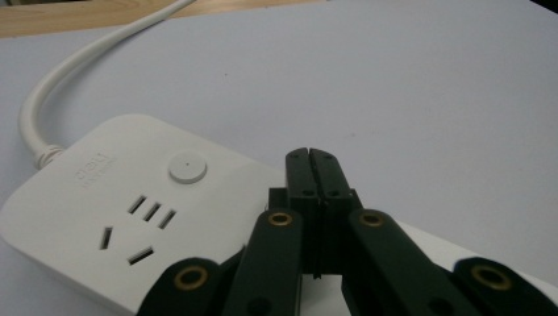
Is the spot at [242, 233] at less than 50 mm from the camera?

No.

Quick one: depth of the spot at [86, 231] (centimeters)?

9.3 cm.

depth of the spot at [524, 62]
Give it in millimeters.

280 mm.

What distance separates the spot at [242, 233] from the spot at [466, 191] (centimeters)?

14.0 cm.

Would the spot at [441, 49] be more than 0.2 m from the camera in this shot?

Yes.

